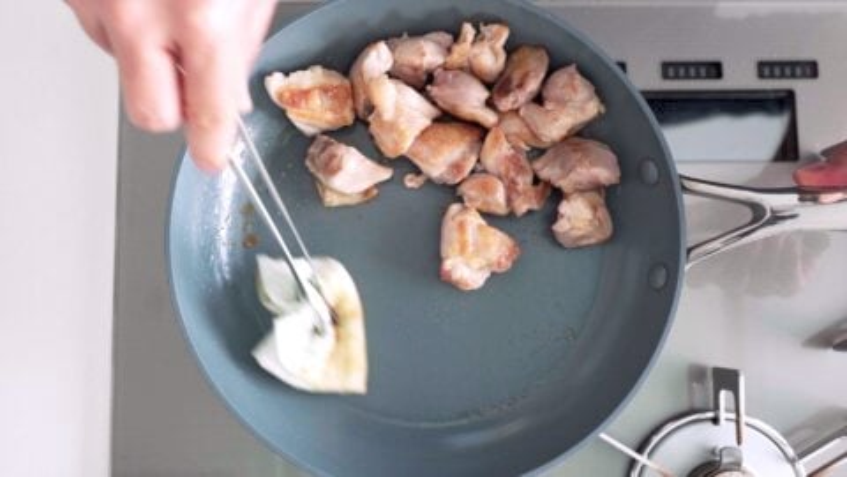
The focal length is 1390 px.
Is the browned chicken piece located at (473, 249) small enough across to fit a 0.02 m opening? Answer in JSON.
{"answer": false}
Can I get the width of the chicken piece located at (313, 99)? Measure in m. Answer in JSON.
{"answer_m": 0.035}
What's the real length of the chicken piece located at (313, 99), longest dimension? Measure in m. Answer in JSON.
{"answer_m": 0.050}
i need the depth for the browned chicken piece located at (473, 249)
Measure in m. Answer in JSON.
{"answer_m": 0.717}
